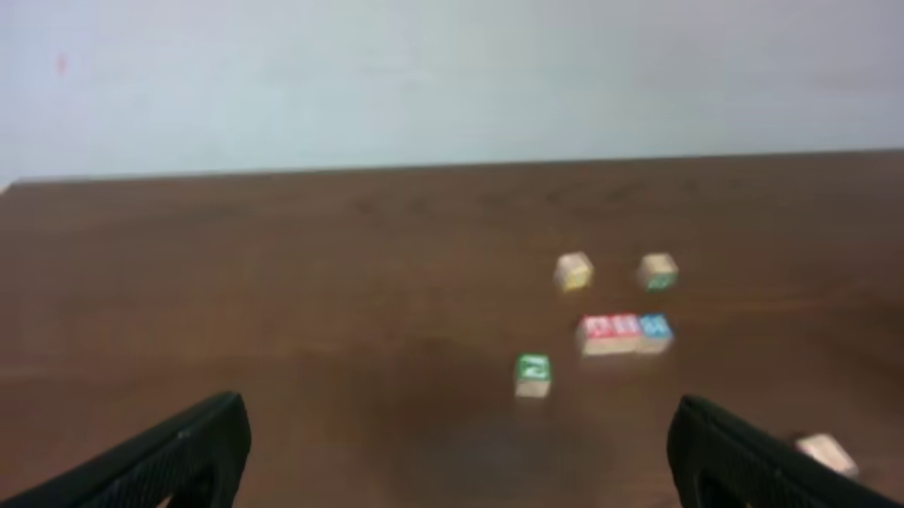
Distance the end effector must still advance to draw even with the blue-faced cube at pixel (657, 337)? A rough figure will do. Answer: Moving straight along its axis, the tool tip reaches the level of the blue-faced cube at pixel (657, 337) after 32 cm.
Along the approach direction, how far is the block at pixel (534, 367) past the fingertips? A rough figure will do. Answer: Moving straight along its axis, the tool tip reaches the level of the block at pixel (534, 367) after 28 cm.
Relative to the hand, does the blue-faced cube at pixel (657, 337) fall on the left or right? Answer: To center on the blue-faced cube at pixel (657, 337), the arm must translate right.
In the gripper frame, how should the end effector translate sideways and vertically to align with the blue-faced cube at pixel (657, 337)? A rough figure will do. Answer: The sideways and vertical offset from the gripper's axis to the blue-faced cube at pixel (657, 337) is 21 cm right and 22 cm down.
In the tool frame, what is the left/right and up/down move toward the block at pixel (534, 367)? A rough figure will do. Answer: The in-plane displacement from the gripper axis to the block at pixel (534, 367) amounts to 8 cm right and 22 cm down.
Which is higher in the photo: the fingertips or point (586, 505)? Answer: The fingertips are higher in the photo.
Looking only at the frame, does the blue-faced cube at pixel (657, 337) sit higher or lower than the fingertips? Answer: In the frame, the blue-faced cube at pixel (657, 337) appears higher than the fingertips.
